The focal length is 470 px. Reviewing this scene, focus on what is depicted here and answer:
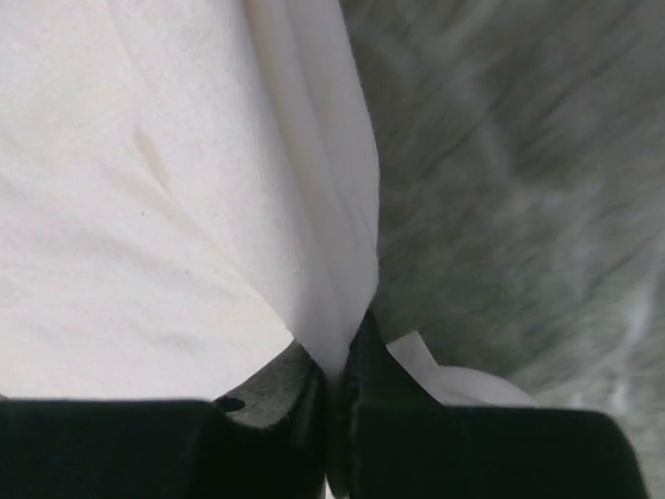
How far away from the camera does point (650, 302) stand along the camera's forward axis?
0.498ft

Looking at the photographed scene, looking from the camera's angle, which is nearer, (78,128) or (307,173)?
(307,173)

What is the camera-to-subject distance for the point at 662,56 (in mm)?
116

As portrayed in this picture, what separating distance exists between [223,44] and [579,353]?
6.23 inches

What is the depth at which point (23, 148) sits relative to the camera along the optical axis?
177mm

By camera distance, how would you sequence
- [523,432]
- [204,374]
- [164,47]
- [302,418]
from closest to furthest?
[523,432] < [302,418] < [164,47] < [204,374]

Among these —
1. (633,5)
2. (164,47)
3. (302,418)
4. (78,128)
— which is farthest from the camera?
(78,128)

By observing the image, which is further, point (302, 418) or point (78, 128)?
point (78, 128)

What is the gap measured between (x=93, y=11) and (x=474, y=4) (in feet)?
0.359

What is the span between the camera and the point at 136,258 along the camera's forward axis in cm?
18.9

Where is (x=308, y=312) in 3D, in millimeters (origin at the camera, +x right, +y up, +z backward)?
(-6, -16, -121)

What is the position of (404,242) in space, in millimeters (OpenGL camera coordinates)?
(25, 2, -165)

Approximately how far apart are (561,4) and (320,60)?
0.208 feet

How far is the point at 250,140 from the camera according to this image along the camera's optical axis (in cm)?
13.0

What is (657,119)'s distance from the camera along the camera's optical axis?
0.406ft

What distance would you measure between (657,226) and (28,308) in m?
0.258

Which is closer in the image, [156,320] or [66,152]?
[66,152]

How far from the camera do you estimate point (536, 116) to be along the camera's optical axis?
132mm

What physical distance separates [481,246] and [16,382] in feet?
0.808

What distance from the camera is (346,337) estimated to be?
0.379 feet

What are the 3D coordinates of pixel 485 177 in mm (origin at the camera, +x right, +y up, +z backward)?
(48, 23, -145)

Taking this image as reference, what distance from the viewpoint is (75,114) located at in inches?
6.46

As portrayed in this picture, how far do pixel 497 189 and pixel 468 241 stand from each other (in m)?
0.021
